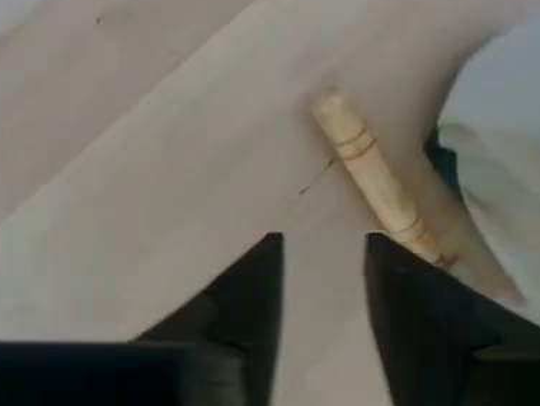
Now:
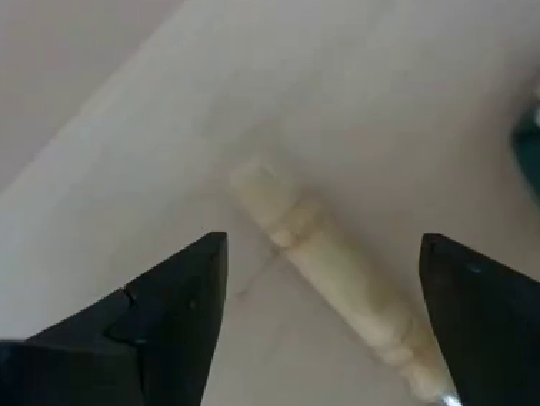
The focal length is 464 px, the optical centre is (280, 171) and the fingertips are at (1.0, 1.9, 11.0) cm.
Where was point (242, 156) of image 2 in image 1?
[320, 90]
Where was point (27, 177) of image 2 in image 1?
[167, 86]
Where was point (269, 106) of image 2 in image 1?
[343, 57]
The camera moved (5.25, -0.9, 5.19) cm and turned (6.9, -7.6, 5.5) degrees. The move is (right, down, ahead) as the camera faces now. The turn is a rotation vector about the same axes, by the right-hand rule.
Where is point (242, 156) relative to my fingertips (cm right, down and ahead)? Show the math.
Match in image 1: (320, 90)
Lens distortion: small
With the camera's turn undone = (320, 90) rotated by (-6.9, 7.6, -5.5) degrees = (377, 139)
Disparity in x = 377 - 242 = 135 px
Pixels from centre = 377 - 280 = 97 px
Depth = (focal length * move right - pixels from centre * move ahead) / disparity = (464 * 5.25 - 97 * 5.19) / 135 = (2436 - 503.43) / 135 = 1932.57 / 135 = 14.3 cm
Right of the camera = (x - centre x) * depth / focal length = (242 - 280) * 14.3 / 464 = -1.2 cm
Down from the camera = (y - centre y) * depth / focal length = (156 - 171) * 14.3 / 464 = -0.5 cm
Offset = (right, down, depth) - fingertips = (-1.2, -0.5, 14.3) - (1.0, 1.9, 11.0) = (-2.2, -2.4, 3.3) cm
Between the fingers? no
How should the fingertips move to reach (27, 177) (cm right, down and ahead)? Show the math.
Match in image 1: (167, 86)
Lens distortion: small
With the camera's turn undone = (167, 86) rotated by (-6.9, 7.6, -5.5) degrees = (227, 152)
Disparity in x = 227 - 27 = 200 px
Pixels from centre = 227 - 280 = -53 px
Depth = (focal length * move right - pixels from centre * move ahead) / disparity = (464 * 5.25 - (-53) * 5.19) / 200 = (2436 - (-275.07)) / 200 = 2711.07 / 200 = 13.6 cm
Right of the camera = (x - centre x) * depth / focal length = (27 - 280) * 13.6 / 464 = -7.4 cm
Down from the camera = (y - centre y) * depth / focal length = (177 - 171) * 13.6 / 464 = 0.2 cm
Offset = (right, down, depth) - fingertips = (-7.4, 0.2, 13.6) - (1.0, 1.9, 11.0) = (-8.4, -1.7, 2.6) cm
Between the fingers? no
